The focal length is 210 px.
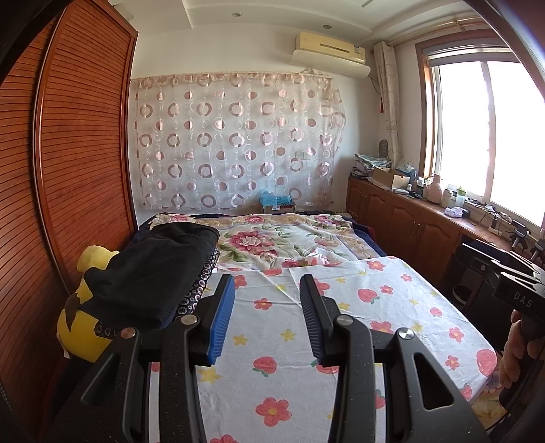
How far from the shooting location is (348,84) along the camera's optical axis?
176.0 cm

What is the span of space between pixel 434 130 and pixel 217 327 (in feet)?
7.257

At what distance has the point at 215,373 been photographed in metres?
0.222

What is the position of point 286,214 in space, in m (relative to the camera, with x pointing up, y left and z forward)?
(0.108, -0.147, 1.543)

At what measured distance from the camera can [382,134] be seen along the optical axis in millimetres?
1937

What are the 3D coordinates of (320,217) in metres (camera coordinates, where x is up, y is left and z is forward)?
(0.086, -0.396, 1.518)

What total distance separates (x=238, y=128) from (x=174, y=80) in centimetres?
83.9

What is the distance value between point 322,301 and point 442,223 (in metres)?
1.475

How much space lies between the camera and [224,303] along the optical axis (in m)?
0.094

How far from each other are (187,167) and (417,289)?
6.550ft

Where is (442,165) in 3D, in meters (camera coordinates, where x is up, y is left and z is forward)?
(0.571, -1.573, 1.325)

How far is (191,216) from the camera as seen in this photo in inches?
57.52

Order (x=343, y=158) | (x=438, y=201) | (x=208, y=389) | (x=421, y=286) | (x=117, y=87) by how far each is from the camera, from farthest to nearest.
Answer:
(x=343, y=158), (x=438, y=201), (x=117, y=87), (x=421, y=286), (x=208, y=389)

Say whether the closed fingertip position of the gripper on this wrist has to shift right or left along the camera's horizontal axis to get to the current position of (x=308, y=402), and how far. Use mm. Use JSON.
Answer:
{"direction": "right", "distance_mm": 49}

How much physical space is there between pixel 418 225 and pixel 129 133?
265.7 centimetres

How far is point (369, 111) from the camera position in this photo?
1903 millimetres

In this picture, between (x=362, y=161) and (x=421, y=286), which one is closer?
(x=421, y=286)

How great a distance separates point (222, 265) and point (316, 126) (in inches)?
67.95

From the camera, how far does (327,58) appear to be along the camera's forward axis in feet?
4.743

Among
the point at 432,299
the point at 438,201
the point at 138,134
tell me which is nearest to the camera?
the point at 432,299

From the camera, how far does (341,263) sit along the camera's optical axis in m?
0.492

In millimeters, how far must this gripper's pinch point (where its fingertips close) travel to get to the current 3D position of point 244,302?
252

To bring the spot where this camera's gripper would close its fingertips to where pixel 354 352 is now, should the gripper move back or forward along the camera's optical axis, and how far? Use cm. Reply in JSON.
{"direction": "back", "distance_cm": 7.4}

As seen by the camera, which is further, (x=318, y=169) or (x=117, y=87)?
(x=318, y=169)

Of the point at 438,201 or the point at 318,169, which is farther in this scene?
the point at 318,169

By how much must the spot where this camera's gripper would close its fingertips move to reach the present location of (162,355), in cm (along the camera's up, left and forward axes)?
(-0.7, 3.5, -7.6)

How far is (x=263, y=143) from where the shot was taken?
75.08 inches
